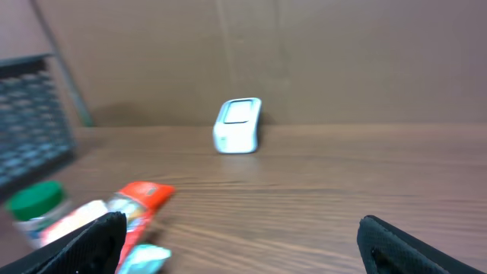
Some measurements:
**In 3D, how far are the fingertips from the green-lidded jar at (x=38, y=205), in mm? No need to be exact. Number only.**
390

